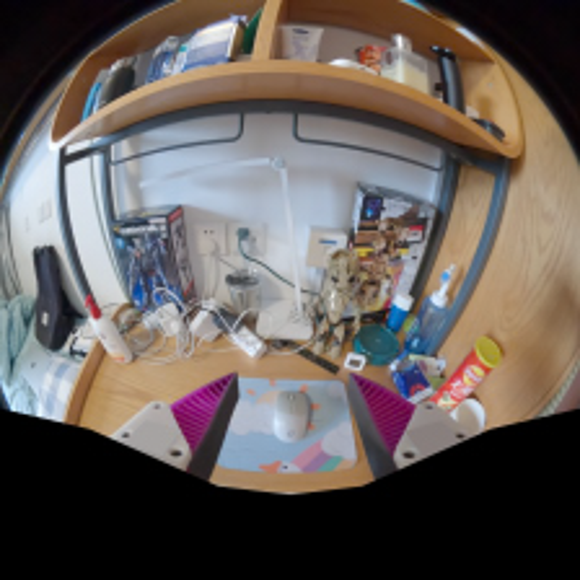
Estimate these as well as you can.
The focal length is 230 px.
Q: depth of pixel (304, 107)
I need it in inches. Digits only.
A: 9.8
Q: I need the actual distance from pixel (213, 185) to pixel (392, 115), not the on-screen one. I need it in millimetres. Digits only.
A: 404
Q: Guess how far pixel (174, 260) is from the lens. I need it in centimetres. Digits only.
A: 49.1
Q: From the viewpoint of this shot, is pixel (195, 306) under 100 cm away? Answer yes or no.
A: yes
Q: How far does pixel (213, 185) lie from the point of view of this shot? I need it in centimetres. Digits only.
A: 46.5
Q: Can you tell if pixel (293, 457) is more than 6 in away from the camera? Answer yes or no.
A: yes
